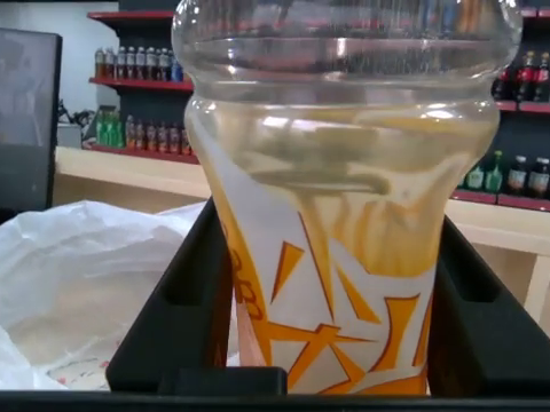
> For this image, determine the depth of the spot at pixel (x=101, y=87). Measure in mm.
2173 mm
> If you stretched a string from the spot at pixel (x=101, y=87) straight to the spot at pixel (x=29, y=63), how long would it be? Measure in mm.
1742 mm
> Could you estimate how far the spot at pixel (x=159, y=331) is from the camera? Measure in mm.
72 mm
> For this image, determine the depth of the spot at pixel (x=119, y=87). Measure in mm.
2076 mm
